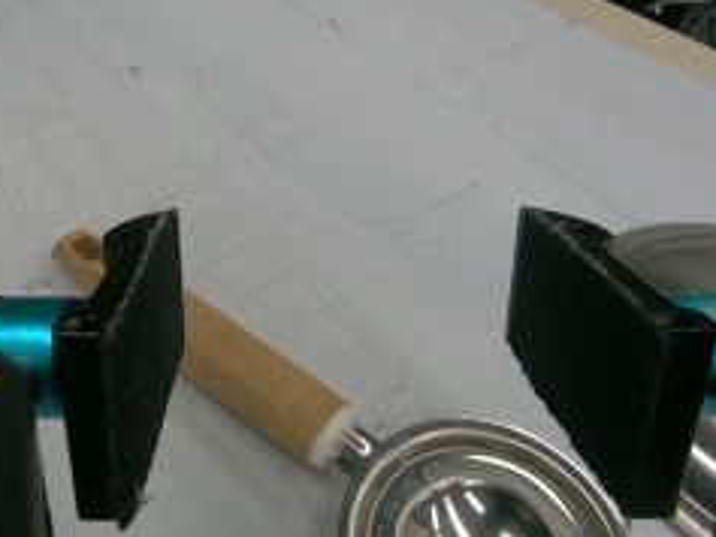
> What's the z-distance of the small strainer at x=463, y=514 from the camera? Reply in plain English.
Estimated at 7.0 inches.
> What's the z-distance of the surface at x=518, y=170 from the camera? Reply in plain English.
Estimated at 11.4 inches.
> What's the z-distance of the surface at x=64, y=212 from the camera? Reply in plain English.
Estimated at 9.6 inches.
> What's the z-distance of the surface at x=596, y=55 from the camera? Reply in plain English.
Estimated at 14.5 inches.
> What's the z-distance of the surface at x=391, y=327 from the camera? Reply in plain English.
Estimated at 8.9 inches.
> What's the z-distance of the surface at x=367, y=152 from the camera? Reply in plain English.
Estimated at 11.4 inches.
> How far is the surface at x=376, y=336 from me, looking through this camera? Reply in plain English.
Maybe 8.7 inches.
